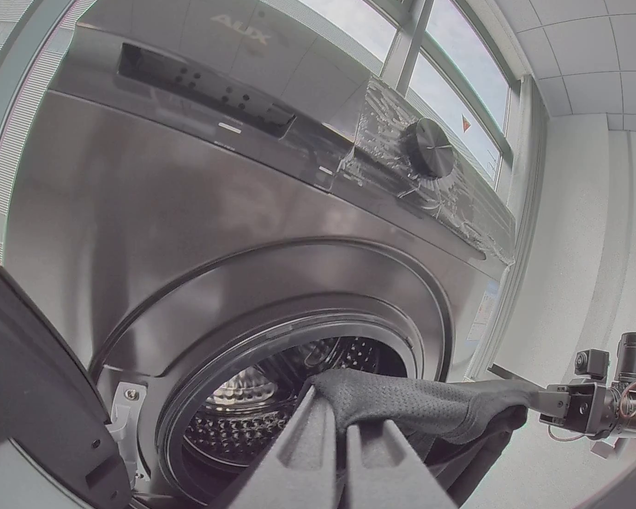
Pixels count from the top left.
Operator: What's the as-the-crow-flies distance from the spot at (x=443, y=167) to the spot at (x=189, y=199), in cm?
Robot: 21.1 cm
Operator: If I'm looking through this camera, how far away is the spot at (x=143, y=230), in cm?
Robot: 12.7 cm
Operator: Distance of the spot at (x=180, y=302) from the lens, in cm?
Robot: 15.0 cm
